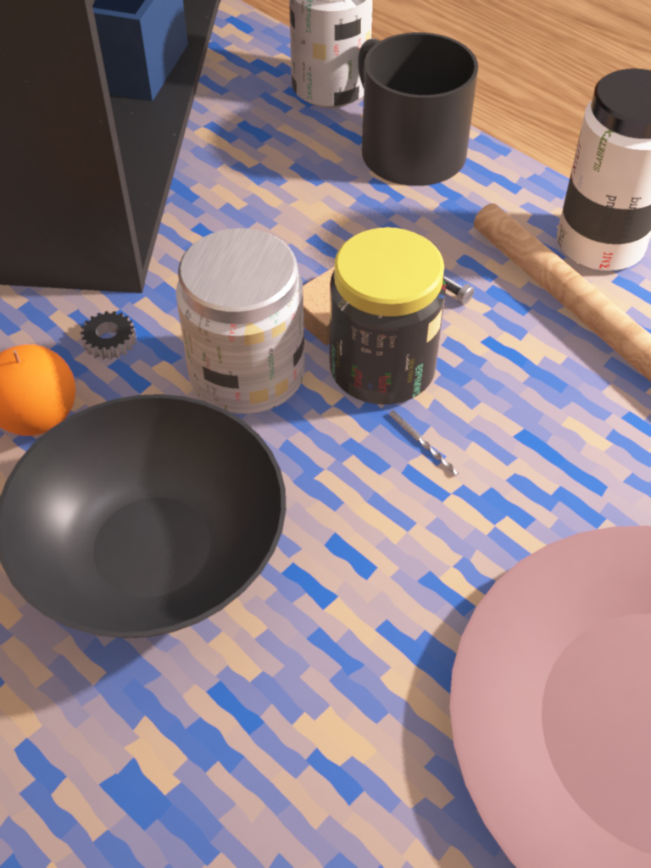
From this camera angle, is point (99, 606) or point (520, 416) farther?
point (520, 416)

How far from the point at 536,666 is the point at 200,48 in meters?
0.661

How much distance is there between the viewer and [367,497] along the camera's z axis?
0.675m

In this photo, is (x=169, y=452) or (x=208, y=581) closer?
(x=208, y=581)

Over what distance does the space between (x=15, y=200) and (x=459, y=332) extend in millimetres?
329

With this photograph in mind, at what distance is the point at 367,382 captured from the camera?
69.9cm

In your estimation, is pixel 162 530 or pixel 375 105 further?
pixel 375 105

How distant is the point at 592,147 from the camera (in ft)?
2.381

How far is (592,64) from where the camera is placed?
2.145 meters

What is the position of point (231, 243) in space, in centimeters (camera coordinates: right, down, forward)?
(-6.0, -12.3, 67.0)

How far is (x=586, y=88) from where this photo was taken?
2.095 meters

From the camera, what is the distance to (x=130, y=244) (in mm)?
750

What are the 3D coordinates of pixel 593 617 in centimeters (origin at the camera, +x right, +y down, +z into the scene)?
(15.9, 10.9, 61.6)

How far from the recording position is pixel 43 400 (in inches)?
26.36

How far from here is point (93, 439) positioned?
2.177ft

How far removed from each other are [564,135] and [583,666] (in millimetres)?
1604

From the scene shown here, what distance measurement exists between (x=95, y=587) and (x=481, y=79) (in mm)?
1755
